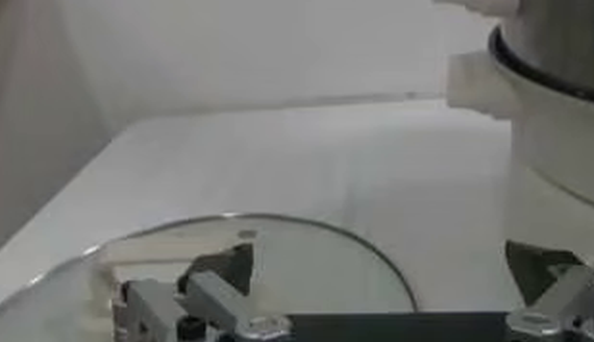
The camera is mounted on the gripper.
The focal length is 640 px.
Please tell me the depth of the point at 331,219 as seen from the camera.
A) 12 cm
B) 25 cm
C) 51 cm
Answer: C
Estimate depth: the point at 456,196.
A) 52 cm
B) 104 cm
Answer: A
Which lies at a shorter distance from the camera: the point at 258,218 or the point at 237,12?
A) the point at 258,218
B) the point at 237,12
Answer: A
